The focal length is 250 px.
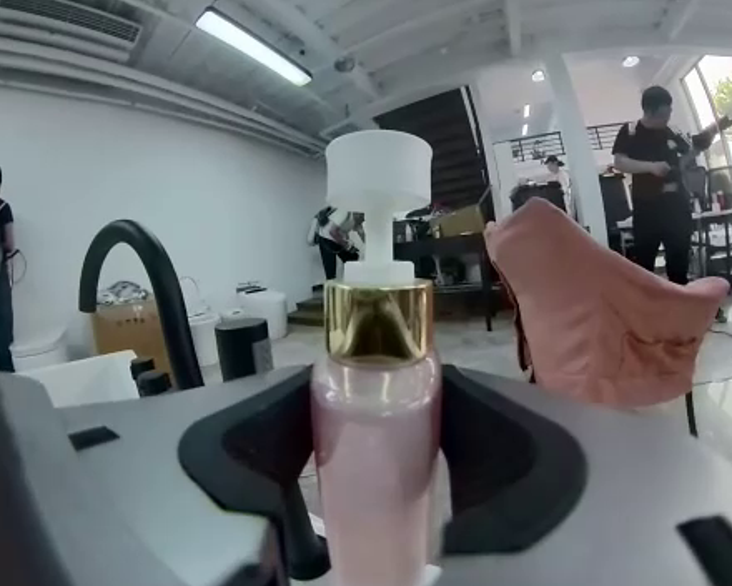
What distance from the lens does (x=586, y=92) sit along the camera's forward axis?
3.403 meters

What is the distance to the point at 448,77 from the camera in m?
2.048

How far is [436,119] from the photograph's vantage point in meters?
2.904

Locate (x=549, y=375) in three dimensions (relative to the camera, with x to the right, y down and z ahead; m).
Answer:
(0.552, 0.275, 0.662)

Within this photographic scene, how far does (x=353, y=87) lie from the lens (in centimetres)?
250.7

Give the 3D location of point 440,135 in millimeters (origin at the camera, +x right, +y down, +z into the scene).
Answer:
(1080, -2288, 3132)

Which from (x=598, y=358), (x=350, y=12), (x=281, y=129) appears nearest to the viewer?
(x=598, y=358)

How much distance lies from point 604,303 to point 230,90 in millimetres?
3697

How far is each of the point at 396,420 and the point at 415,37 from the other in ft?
9.991

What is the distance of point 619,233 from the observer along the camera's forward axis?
68.05 inches

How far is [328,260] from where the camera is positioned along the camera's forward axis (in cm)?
357.9

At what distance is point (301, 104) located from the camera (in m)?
2.748

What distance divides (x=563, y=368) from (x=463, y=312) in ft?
6.629

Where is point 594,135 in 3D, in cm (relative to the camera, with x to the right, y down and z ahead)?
(661.1, -425.1, 464.9)

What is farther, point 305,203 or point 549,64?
point 305,203

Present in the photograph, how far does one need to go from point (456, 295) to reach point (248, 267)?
249.2 cm

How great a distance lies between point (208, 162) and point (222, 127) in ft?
1.773

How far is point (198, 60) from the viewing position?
63.66 inches

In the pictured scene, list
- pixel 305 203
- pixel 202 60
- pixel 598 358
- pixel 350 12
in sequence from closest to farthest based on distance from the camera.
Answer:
1. pixel 598 358
2. pixel 350 12
3. pixel 202 60
4. pixel 305 203

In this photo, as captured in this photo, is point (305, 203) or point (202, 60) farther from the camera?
point (305, 203)

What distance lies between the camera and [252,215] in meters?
3.038

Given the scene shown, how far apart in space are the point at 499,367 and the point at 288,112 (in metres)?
3.837

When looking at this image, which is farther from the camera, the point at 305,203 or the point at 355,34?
the point at 305,203
